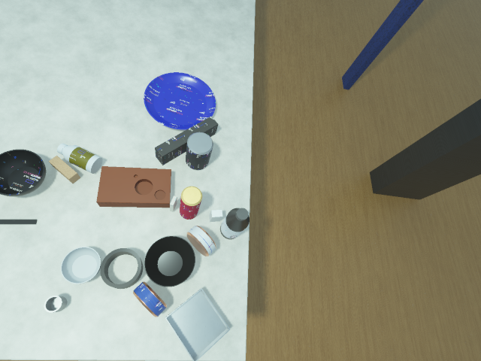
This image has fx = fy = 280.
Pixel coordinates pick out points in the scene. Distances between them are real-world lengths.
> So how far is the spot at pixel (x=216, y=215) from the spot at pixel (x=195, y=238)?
About 10 centimeters
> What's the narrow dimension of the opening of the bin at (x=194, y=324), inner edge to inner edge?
About 10 centimeters
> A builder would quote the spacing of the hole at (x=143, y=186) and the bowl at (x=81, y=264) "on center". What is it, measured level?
About 24 centimeters
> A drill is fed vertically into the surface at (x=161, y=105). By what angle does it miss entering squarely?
About 0°
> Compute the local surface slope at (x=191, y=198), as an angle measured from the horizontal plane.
About 0°
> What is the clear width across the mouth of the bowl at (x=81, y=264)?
About 8 centimeters
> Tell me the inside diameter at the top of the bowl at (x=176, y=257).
About 12 centimeters
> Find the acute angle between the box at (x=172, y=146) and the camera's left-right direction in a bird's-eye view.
About 41°
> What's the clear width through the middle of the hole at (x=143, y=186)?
About 5 centimeters
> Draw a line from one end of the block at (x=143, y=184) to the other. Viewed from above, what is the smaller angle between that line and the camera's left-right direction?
About 3°
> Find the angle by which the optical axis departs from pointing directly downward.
About 27°
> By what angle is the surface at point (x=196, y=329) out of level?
About 0°
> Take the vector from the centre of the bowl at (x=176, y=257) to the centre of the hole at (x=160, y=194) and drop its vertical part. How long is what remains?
About 18 centimeters
